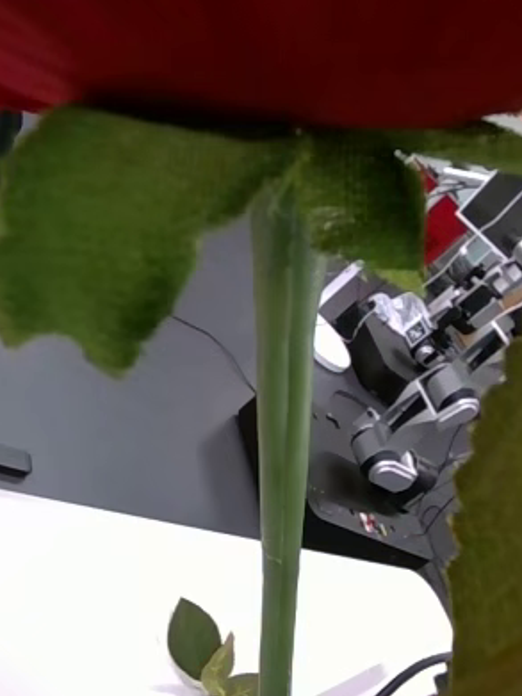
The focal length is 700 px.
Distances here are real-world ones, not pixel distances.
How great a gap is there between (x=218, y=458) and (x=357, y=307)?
213.0 centimetres

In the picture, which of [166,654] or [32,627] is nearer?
[32,627]

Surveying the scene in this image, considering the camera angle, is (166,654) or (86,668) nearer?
(86,668)

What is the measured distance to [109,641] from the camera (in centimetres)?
52.9

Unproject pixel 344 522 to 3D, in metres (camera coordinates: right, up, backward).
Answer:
(0.267, -0.557, -2.194)

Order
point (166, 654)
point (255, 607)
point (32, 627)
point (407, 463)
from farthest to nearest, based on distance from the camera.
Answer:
point (407, 463)
point (255, 607)
point (166, 654)
point (32, 627)

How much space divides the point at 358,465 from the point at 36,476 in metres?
1.205

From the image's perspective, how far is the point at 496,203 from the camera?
11.020ft

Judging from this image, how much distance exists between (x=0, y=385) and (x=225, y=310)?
1.511m

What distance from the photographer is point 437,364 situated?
2424 mm

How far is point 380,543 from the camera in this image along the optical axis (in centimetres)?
228.8

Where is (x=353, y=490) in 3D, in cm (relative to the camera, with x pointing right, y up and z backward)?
(32.2, -49.6, -239.8)

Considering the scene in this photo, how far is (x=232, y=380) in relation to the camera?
2.788 m

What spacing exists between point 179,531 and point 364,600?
0.288 metres

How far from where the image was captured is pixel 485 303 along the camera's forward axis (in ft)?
7.954

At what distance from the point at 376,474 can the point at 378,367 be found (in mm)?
1417

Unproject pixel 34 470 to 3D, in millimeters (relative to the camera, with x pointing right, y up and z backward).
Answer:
(-547, -300, -1692)

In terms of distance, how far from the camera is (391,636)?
821 millimetres

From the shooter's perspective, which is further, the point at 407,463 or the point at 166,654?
the point at 407,463

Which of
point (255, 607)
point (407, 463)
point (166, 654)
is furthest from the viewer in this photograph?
point (407, 463)

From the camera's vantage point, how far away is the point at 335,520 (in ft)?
7.099

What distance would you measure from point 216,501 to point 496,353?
1023 millimetres

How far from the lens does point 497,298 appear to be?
2401 mm
